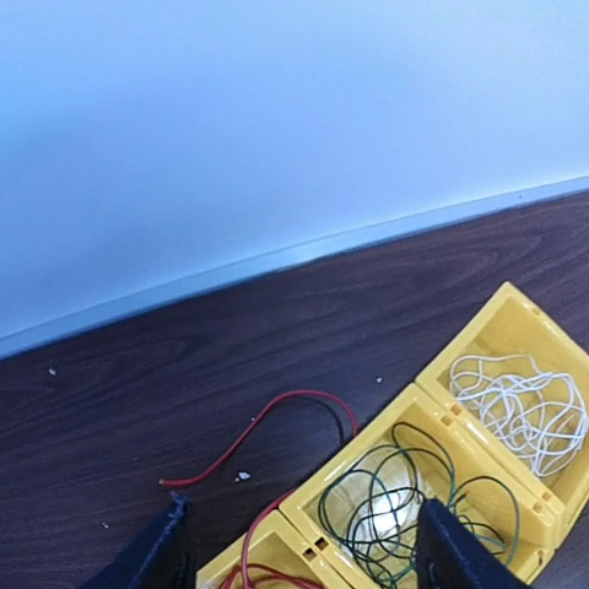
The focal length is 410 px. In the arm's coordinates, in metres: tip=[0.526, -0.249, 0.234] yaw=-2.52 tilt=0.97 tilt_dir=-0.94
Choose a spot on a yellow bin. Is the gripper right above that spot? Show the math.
Yellow bin: pixel (511, 325)
Going straight down, the gripper lands at: (309, 526)
Gap right in the image: about 0.165 m
Gap up in the image: about 0.144 m
Image right, in the arm's axes = (cos(yaw), sin(yaw)) = (cos(-2.52), sin(-2.52)) = (-0.813, -0.582)
Image up, in the arm's axes = (-sin(yaw), cos(yaw)) = (0.582, -0.813)
Move = gap right * image right + gap up * image up = 0.165 * (-0.813, -0.582) + 0.144 * (0.582, -0.813) = (-0.050, -0.213) m
New position = tip + move = (0.526, -0.249) + (-0.050, -0.213) = (0.476, -0.462) m
Length of the move = sqrt((-0.050)^2 + (-0.213)^2) = 0.219 m
Lined up (within 0.02 m)? 0.219 >= 0.02, so no
